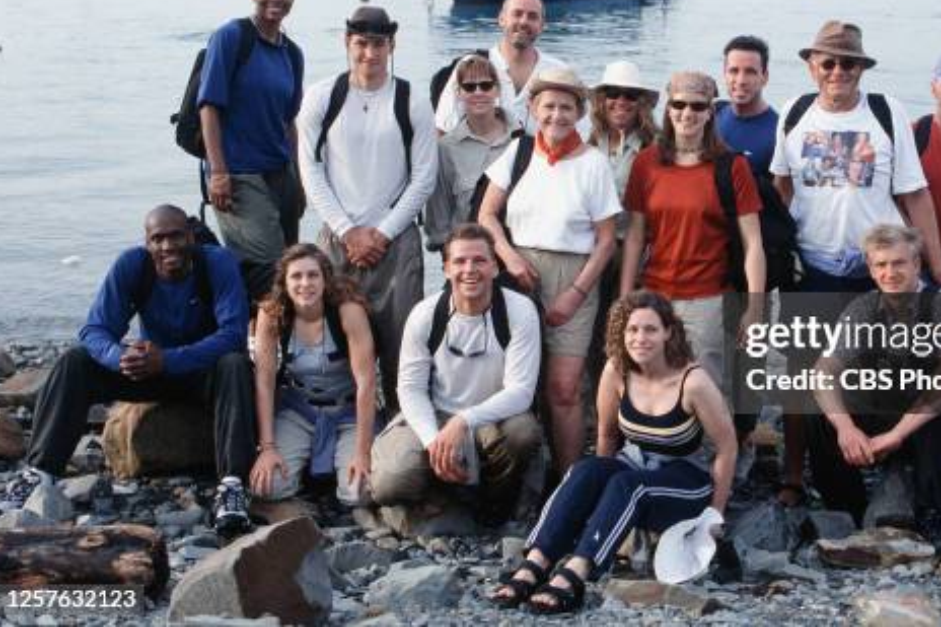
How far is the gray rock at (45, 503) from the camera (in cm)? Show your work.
Opposite edges: (23, 506), (73, 507)
Physical size ≈ 21.5 cm
Apparent size = √((73 − 23)² + (507 − 506)²) = 50 px
Focal length ≈ 1520 px
Depth = focal length × physical size ÷ apparent size = 1520 × 21.5 ÷ 50 = 653.6 cm
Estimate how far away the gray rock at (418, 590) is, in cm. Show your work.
Opposite edges: (365, 592), (461, 585)
Physical size ≈ 36.9 cm
Apparent size = √((461 − 365)² + (592 − 585)²) = 96 px
Depth = focal length × physical size ÷ apparent size = 1520 × 36.9 ÷ 96 = 584.2 cm
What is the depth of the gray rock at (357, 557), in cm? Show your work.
Opposite edges: (329, 563), (392, 552)
Physical size ≈ 26.6 cm
Apparent size = √((392 − 329)² + (563 − 552)²) = 64 px
Depth = focal length × physical size ÷ apparent size = 1520 × 26.6 ÷ 64 = 631.8 cm
